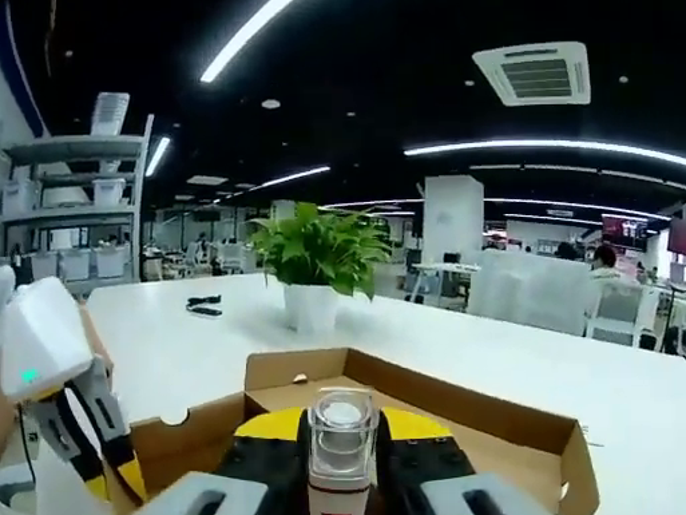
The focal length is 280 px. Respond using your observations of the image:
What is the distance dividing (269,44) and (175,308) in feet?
7.68

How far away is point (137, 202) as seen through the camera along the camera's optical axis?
170.7 centimetres

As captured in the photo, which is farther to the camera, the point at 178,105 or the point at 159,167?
the point at 159,167

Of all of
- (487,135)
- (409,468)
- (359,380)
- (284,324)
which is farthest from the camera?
(487,135)

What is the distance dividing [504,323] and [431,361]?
48.1 centimetres

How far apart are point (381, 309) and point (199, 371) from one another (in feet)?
2.29

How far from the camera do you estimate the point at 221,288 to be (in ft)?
4.23

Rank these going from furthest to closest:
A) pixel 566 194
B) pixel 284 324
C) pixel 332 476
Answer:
pixel 566 194, pixel 284 324, pixel 332 476

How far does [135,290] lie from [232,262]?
424.1 cm

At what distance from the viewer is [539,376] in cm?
43.7

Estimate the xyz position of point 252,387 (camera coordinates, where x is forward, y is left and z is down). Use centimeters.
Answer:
(25.0, 9.1, 12.9)

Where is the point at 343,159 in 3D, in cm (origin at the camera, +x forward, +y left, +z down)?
(485.0, -1.0, -175.6)

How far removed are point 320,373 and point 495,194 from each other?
5.64 m

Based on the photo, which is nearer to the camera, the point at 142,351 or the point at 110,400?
the point at 110,400

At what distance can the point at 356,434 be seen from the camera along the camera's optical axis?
94 mm

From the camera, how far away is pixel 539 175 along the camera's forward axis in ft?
13.39

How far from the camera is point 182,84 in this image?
2.32 meters

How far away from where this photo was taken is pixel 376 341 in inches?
26.27

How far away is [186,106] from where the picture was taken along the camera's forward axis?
2770 millimetres

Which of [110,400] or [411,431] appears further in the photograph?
[110,400]

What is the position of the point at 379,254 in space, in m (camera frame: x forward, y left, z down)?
(0.709, -0.091, -0.007)

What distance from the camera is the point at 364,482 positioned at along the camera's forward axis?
8.2cm

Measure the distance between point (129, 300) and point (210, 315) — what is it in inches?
18.15
